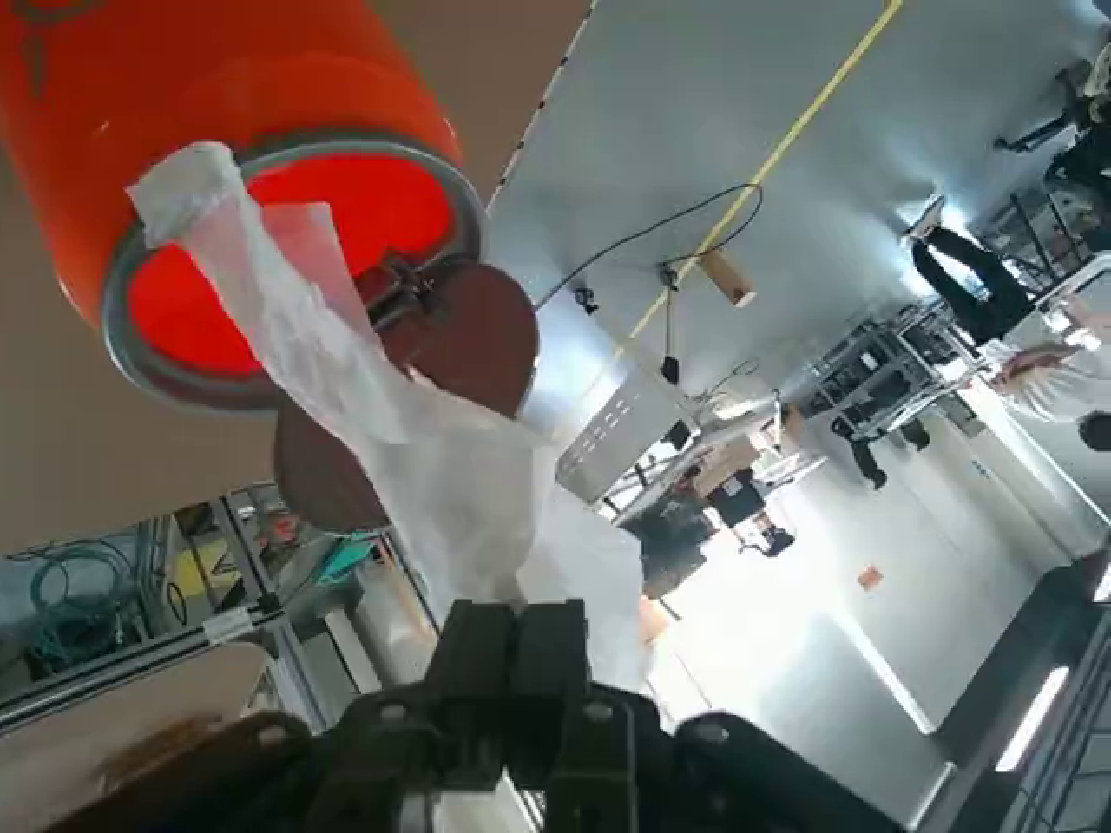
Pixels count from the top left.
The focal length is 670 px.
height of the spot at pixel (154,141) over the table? Its height is 7.3 inches.
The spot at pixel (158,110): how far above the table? Its height is 7.0 inches.
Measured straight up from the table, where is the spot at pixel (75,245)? It's 7.2 inches up.
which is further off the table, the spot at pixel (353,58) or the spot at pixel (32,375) The spot at pixel (353,58) is higher.
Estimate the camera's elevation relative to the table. It's 15.9 inches up.
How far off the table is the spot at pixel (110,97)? It's 6.4 inches up.
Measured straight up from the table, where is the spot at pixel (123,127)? It's 6.9 inches up.
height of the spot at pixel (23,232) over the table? Its height is 0.0 inches.
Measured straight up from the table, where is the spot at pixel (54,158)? Its height is 6.2 inches.
